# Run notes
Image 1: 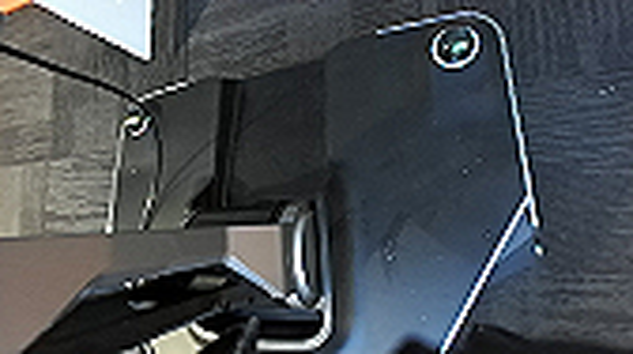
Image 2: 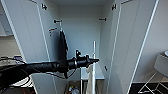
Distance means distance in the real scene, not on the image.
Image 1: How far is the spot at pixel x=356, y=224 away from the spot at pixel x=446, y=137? 0.153 metres
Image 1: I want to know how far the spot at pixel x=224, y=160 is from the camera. 0.542 metres
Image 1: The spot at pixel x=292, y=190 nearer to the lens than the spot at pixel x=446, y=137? no
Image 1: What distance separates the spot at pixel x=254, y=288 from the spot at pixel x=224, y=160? 0.279 metres
